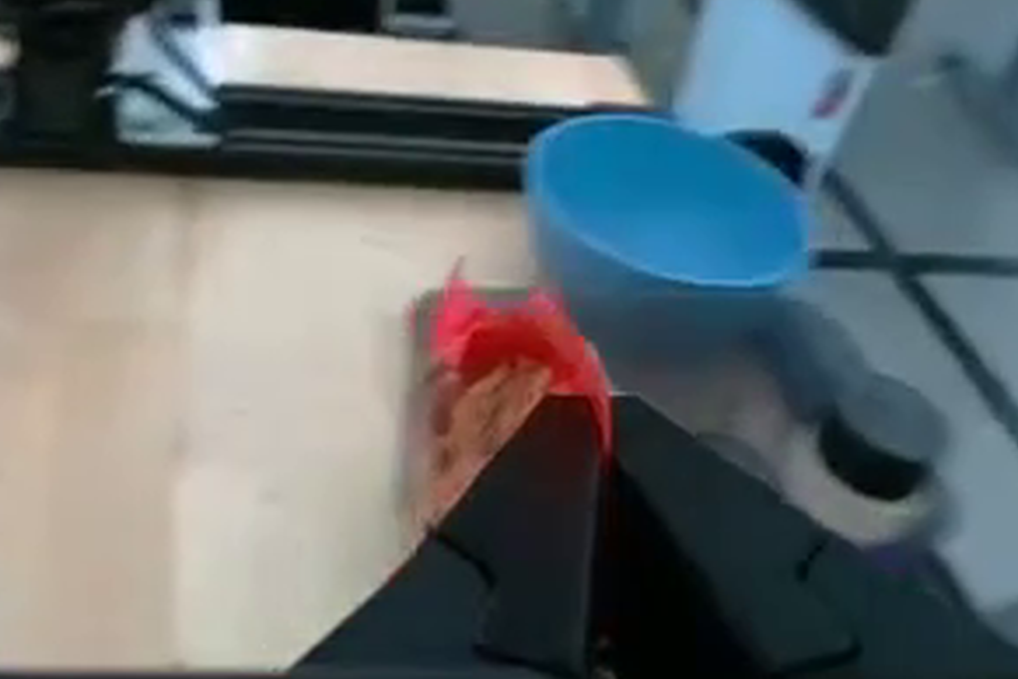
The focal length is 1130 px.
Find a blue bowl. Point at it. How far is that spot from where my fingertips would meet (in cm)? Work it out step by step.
Where the fingertips would meet: pixel (588, 436), depth ≈ 10.9 cm
Blue bowl: pixel (669, 218), depth ≈ 62.4 cm
Forward = object depth - fingertip depth = 62.4 - 10.9 = 51.5 cm
Right of the fingertips ≈ 9.5 cm
Down from the fingertips ≈ -3.2 cm
Total distance = √(forward² + right² + down²) = √(51.5² + 9.5² + (-3.2)²) = 52.5 cm
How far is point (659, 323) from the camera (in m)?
0.522
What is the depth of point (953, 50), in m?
3.264
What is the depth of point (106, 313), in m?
0.526
